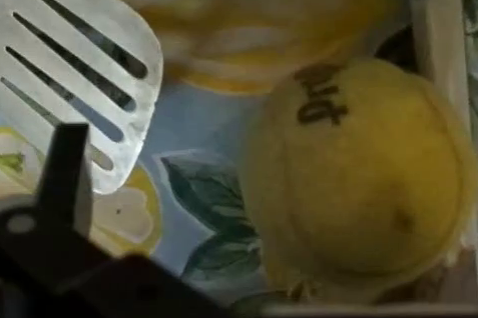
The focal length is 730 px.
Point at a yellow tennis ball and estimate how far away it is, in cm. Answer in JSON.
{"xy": [361, 164], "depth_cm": 20.2}
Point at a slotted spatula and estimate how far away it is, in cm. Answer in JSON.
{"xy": [53, 52], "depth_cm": 22.5}
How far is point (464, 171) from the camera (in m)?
0.205
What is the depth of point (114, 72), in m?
0.217
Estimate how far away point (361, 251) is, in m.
0.204
